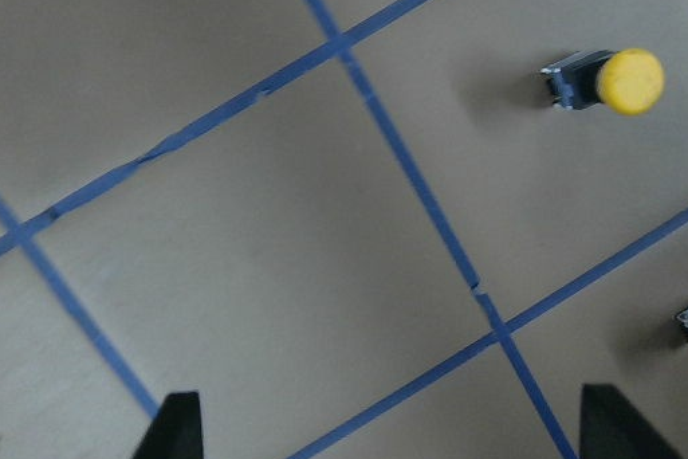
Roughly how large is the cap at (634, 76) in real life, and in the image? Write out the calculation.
Real size ≈ 4.1 cm
Opposite edges: (611, 108), (651, 54)
Size in the image = √((651 - 611)² + (108 - 54)²) = 67 px
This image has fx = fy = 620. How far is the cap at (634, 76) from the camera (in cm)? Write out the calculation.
Depth = focal length · real size / size in the image = 620 · 4.1 / 67 = 37.9 cm
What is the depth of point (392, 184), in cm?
46.0
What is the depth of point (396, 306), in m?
0.48
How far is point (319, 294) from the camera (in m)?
0.47
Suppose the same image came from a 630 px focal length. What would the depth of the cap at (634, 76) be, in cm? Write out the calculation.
Depth = focal length · real size / size in the image = 630 · 4.1 / 67 = 38.6 cm
